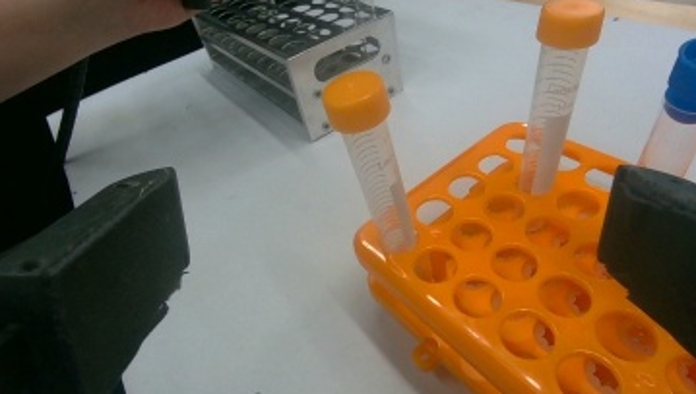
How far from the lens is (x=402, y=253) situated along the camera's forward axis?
0.184m

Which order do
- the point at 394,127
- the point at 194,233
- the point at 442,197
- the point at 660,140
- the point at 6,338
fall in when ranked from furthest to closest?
the point at 394,127 → the point at 194,233 → the point at 442,197 → the point at 660,140 → the point at 6,338

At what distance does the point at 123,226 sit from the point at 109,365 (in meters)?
0.021

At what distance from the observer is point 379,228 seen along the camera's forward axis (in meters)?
0.177

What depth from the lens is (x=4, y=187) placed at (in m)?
1.227

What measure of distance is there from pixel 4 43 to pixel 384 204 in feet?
1.010

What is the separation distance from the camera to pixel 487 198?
197 mm

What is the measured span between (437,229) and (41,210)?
1.491m

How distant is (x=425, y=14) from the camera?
501mm

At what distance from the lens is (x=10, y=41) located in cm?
29.8

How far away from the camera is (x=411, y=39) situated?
45.5 centimetres

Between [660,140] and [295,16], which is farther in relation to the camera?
[295,16]

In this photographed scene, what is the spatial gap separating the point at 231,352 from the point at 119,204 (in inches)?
6.88

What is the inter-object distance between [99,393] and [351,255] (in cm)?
19.5

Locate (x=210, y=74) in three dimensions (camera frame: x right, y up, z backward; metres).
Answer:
(-0.162, 0.144, -0.497)

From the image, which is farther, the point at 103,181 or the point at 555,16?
the point at 103,181

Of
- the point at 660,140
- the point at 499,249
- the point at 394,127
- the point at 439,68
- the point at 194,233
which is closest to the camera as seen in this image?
the point at 660,140

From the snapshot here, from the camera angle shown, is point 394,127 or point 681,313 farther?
point 394,127

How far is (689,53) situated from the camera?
0.361 feet

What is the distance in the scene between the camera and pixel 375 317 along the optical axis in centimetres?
22.1

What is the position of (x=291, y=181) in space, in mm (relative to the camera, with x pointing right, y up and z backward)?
(-42, 12, -319)

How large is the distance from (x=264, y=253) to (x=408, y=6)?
0.402m

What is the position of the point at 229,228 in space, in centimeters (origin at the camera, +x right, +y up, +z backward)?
(-8.2, -2.1, -29.7)
